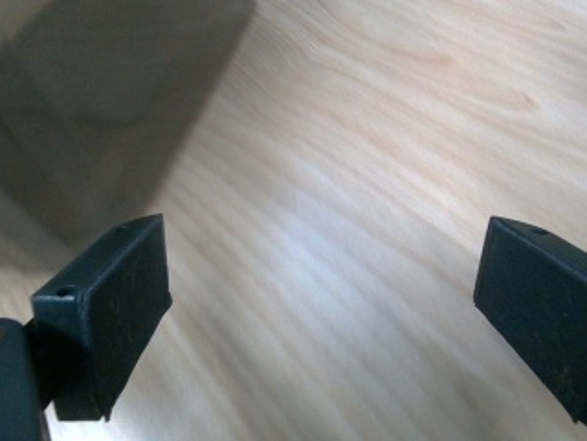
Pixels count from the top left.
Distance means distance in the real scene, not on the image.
A straight line from pixel (x=241, y=208) to pixel (x=175, y=407) would be 7.0 cm long.
In the depth comparison of pixel (x=175, y=407) and pixel (x=463, y=142), the closer one is pixel (x=175, y=407).
Between pixel (x=371, y=313) and pixel (x=584, y=188), the one closer to the camera is pixel (x=371, y=313).
